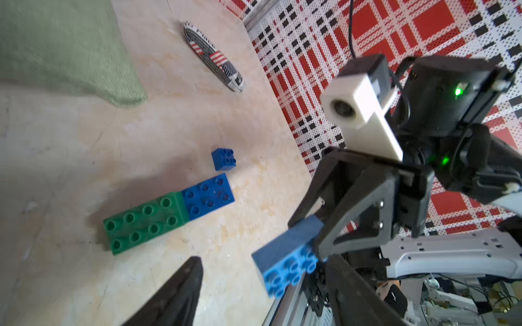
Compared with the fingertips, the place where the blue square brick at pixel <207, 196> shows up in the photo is higher.
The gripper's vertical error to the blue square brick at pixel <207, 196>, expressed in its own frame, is 2.8 centimetres down.
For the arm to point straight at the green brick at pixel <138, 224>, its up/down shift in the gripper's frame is 3.2 centimetres down.
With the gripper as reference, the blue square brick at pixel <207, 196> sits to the left.
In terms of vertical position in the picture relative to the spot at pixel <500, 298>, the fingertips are further up.
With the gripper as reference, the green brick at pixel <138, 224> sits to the left.
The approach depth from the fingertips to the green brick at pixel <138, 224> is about 5.9 centimetres.
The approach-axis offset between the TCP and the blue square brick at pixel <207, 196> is 9.1 centimetres.
